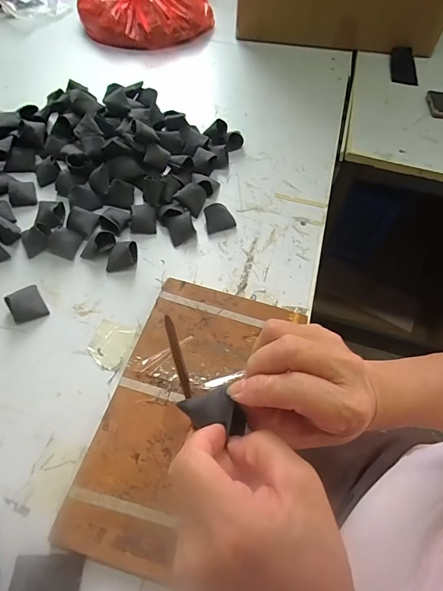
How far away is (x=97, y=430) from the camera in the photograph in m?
0.37

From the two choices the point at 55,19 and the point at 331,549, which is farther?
the point at 55,19

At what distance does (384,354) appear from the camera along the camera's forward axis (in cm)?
126.6

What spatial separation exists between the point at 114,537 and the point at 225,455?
0.604 ft

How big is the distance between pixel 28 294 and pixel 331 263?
861mm

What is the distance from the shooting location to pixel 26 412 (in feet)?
1.28

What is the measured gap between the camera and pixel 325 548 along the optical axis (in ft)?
0.58

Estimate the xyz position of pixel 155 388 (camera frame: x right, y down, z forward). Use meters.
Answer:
(-0.068, 0.095, 0.393)

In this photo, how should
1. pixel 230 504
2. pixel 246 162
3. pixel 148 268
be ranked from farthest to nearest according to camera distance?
pixel 246 162 → pixel 148 268 → pixel 230 504

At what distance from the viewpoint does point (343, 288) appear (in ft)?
3.69

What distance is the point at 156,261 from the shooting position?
0.49 meters

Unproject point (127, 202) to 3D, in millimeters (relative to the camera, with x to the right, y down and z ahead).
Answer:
(-133, -134, 522)

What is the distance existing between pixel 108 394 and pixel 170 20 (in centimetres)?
77.9

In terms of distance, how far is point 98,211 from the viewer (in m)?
0.53

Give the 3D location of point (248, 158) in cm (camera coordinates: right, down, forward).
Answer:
(4.5, -23.0, 60.3)

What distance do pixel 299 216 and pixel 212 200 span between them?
0.13 m

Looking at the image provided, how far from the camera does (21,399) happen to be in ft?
1.30

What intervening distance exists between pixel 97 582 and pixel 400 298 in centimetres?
102.4

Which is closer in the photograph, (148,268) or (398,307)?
(148,268)

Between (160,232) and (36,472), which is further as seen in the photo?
(160,232)

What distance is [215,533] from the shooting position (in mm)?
159

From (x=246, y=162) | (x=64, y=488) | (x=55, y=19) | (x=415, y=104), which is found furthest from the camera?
(x=55, y=19)

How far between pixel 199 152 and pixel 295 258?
23.1cm
